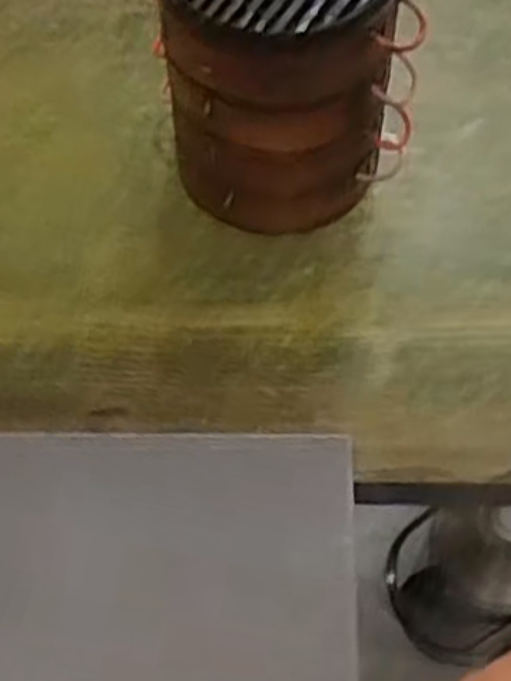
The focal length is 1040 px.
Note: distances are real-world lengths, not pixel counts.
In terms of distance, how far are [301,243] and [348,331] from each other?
0.091 metres

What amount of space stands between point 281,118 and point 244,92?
1.67 inches

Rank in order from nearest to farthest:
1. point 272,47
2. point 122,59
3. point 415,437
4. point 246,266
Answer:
1. point 272,47
2. point 415,437
3. point 246,266
4. point 122,59

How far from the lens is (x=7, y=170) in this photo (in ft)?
2.882

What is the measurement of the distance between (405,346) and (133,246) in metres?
0.238

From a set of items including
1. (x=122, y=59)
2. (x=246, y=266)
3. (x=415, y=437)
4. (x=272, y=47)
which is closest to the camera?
(x=272, y=47)

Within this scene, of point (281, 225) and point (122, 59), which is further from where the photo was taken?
point (122, 59)

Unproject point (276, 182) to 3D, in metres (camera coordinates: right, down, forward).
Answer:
(0.017, -0.122, 0.810)

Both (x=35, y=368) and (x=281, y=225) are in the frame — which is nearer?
(x=35, y=368)

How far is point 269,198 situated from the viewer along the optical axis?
833mm

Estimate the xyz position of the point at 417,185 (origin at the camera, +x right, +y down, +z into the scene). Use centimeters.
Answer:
(13.8, -13.2, 89.1)

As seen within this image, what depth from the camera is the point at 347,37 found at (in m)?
0.690

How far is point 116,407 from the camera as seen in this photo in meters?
0.776

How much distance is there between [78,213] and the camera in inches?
34.26

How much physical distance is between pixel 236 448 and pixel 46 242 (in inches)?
10.89

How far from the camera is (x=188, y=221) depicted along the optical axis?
33.76 inches

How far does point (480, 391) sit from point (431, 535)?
44.9cm

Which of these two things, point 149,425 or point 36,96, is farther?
point 36,96

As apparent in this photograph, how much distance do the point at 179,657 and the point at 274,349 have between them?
0.243m

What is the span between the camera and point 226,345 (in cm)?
80.9

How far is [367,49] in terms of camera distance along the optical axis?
706 mm

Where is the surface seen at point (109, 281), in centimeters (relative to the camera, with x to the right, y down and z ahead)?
(-11.7, -4.7, 83.1)

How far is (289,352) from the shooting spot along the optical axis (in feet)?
2.642
